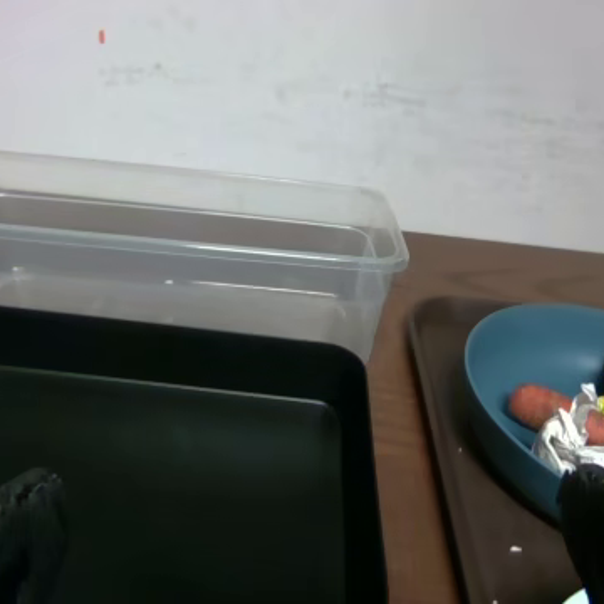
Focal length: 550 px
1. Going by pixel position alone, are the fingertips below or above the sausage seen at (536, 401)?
The fingertips appear below the sausage seen at (536, 401) in the picture.
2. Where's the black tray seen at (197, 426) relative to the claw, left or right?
Pretty sure it's left.
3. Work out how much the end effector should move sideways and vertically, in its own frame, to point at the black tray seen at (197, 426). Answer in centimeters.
Shift 7 centimeters left and 14 centimeters down.
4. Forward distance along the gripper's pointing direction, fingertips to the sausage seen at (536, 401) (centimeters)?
Close to 21 centimeters.
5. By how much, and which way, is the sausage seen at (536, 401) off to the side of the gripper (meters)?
Approximately 0.14 meters right.
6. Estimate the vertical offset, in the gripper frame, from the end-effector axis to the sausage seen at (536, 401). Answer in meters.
It's 0.13 meters down in the gripper's frame.
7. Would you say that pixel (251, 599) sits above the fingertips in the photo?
No.
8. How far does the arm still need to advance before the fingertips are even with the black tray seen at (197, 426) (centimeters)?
Still 19 centimeters.
